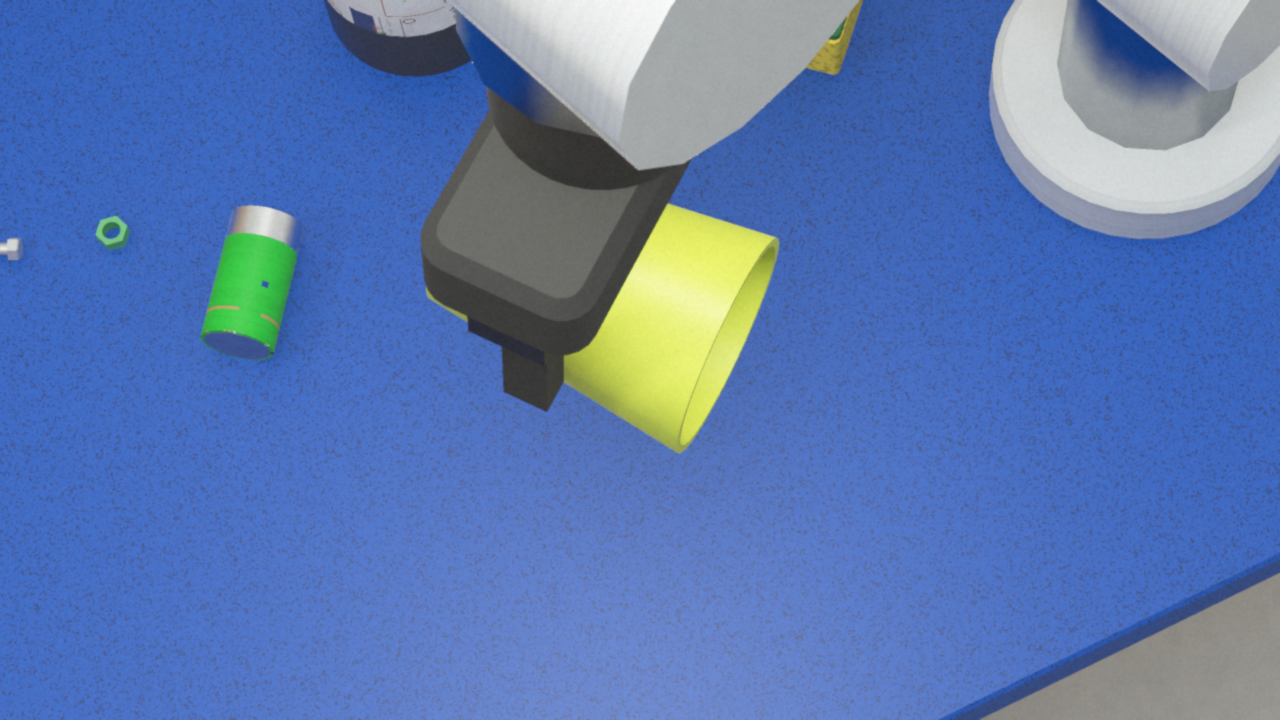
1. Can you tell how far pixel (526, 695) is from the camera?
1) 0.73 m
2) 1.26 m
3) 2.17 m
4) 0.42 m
2) 1.26 m
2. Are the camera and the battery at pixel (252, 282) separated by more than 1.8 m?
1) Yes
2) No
2) No
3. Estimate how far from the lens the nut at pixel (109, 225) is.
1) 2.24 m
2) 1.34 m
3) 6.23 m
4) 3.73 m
2) 1.34 m
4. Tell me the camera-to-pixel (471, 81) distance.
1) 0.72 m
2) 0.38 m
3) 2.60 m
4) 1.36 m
4) 1.36 m
